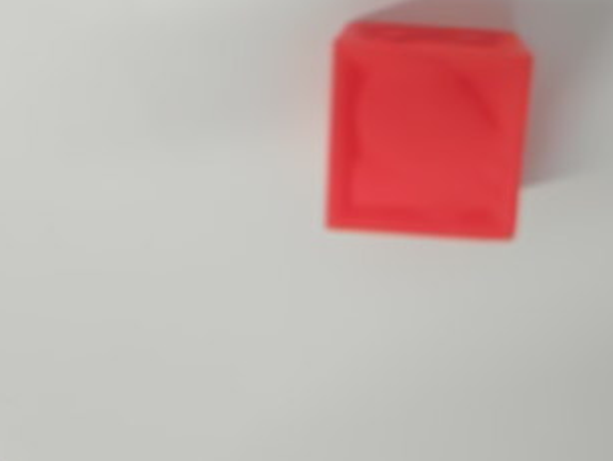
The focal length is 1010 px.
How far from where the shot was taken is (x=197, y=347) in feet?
1.183

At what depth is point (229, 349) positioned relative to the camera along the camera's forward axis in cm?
35.9

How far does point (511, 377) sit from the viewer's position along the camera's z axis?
0.351m

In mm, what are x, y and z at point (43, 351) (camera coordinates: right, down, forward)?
(-91, 42, 367)

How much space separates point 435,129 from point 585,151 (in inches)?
2.95

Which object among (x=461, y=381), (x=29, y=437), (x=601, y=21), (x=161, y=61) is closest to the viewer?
(x=601, y=21)

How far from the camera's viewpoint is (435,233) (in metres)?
0.282

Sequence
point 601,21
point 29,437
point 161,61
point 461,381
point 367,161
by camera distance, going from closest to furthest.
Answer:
point 367,161, point 601,21, point 161,61, point 461,381, point 29,437

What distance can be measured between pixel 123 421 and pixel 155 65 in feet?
0.424

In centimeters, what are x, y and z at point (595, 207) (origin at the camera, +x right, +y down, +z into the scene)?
(9.6, -0.8, 32.8)

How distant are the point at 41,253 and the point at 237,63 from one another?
0.095 metres

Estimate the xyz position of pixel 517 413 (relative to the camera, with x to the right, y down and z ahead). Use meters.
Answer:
(0.075, 0.065, 0.355)

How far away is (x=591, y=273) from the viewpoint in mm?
336

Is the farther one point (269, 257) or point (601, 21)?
point (269, 257)

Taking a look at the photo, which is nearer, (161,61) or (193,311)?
(161,61)

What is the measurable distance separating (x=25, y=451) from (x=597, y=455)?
206 millimetres

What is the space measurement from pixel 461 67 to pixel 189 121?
0.104 m

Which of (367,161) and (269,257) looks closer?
(367,161)

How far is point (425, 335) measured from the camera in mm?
350

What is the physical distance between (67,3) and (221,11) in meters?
0.048

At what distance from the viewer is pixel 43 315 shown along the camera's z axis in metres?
0.363

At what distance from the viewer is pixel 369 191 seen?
28.0 centimetres

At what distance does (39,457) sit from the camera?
15.00 inches
